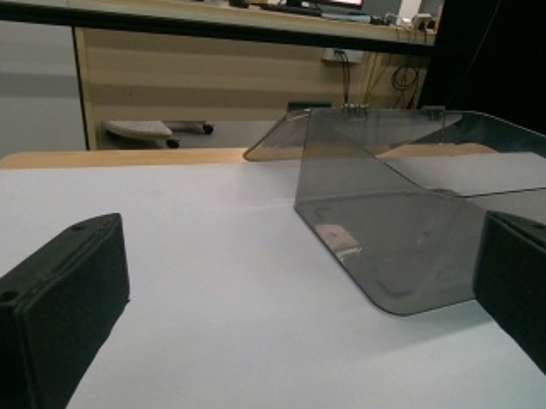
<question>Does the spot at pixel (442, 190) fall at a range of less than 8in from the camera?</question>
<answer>No</answer>
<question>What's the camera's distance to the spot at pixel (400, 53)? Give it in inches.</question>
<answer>51.1in</answer>
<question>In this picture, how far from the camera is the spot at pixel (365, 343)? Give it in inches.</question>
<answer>9.4in</answer>
